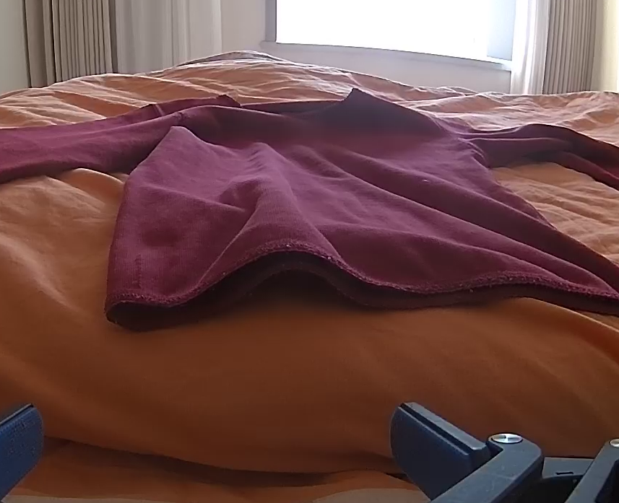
**how far apart the orange duvet @ <37, 343> and the spot at <574, 146>
1. 0.2 m
2. 0.7 m
3. 0.3 m**
2

**closer to camera: the orange duvet @ <37, 343> or the spot at <89, 8>?
1. the spot at <89, 8>
2. the orange duvet @ <37, 343>**
2

**Measure the straight-line distance from the spot at <466, 70> to the spot at <89, 8>.
1. 1.1 m
2. 0.6 m
3. 2.1 m**
3

**Measure how much further back the spot at <466, 70> is relative to the spot at <574, 146>.
1. 2.2 m
2. 8.7 m
3. 17.4 m
4. 4.4 m**
1

**Determine whether the spot at <167, 419> is positioned farther from the camera than the spot at <373, 19>.
1. Yes
2. No**
2

**Looking at this photo, what's the depth of the spot at <518, 1>?
1. 0.9 m
2. 1.6 m
3. 2.7 m**
3

**Give the 3D distance separating the spot at <373, 19> and the spot at <167, 419>.
1. 16.2 m
2. 2.9 m
3. 5.2 m
4. 9.2 m**
2

